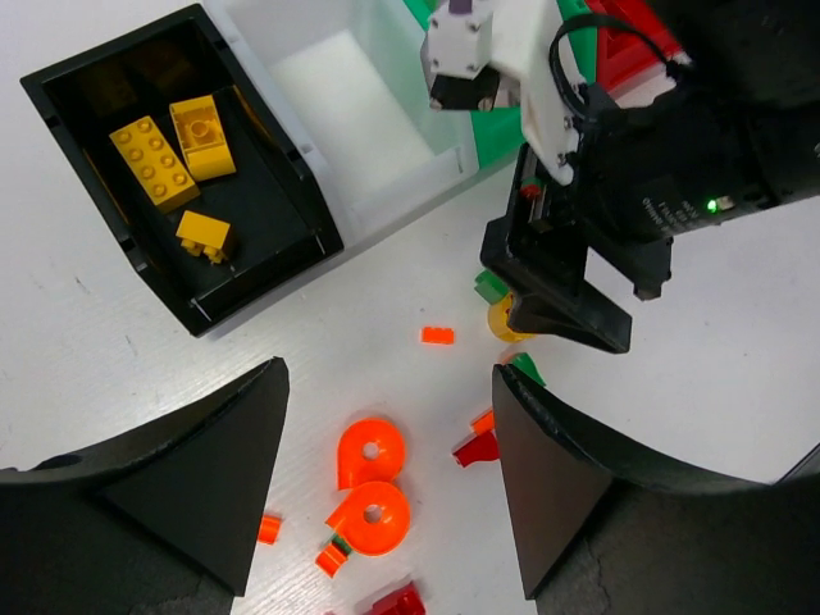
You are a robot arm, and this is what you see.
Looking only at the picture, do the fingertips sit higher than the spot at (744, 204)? No.
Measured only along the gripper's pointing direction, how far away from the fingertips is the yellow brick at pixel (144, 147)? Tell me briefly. Roughly 23 cm ahead of the tips.
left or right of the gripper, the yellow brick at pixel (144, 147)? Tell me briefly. Left.
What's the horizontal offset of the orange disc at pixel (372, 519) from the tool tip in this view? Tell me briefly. Best guess: 2 cm to the left.
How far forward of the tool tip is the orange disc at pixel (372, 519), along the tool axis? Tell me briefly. 3 cm along the approach axis.
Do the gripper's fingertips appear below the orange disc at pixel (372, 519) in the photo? No.
